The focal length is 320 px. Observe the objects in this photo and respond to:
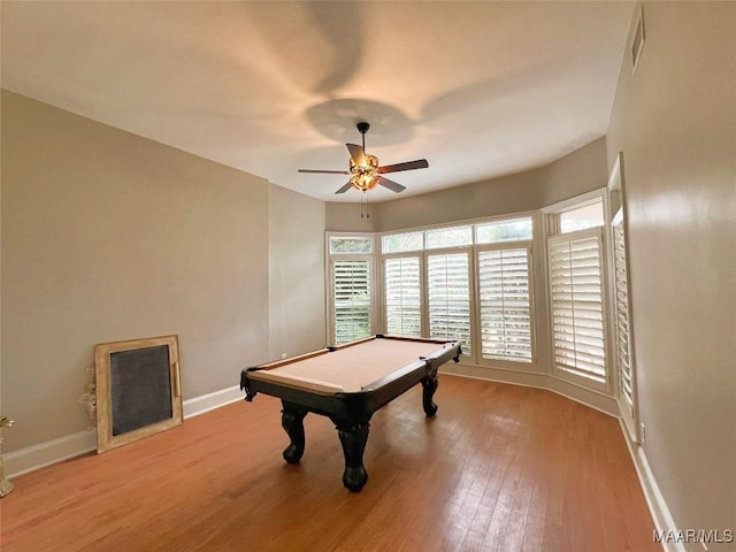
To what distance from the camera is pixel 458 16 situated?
6.14 feet

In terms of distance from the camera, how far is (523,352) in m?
4.45

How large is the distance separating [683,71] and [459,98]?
1.69 m

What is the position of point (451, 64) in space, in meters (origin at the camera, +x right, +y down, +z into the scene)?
(0.60, -1.51, 2.28)

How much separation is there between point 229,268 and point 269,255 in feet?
2.40

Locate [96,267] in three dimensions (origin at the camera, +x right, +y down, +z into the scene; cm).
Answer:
(-254, -8, 297)

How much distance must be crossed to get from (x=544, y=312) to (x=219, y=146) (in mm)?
4560

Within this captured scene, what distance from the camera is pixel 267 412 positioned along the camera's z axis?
372 cm

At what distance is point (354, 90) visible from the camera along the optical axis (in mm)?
2570

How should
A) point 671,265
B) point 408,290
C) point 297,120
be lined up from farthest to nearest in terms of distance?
point 408,290 > point 297,120 > point 671,265

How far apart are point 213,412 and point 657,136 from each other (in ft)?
15.0

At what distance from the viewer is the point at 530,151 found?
151 inches

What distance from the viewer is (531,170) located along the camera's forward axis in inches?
177

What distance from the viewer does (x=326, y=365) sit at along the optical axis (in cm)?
284

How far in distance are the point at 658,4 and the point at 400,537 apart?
3.01m

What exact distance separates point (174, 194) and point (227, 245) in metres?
0.83

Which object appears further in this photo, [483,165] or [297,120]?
[483,165]

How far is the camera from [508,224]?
15.4 ft

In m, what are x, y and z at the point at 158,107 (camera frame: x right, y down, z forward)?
(-1.84, -1.48, 2.79)

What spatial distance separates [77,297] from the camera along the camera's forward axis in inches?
112

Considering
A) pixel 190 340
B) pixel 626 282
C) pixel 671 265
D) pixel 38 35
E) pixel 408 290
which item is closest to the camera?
pixel 671 265

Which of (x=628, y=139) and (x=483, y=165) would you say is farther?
(x=483, y=165)

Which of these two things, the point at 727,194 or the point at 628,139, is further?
the point at 628,139
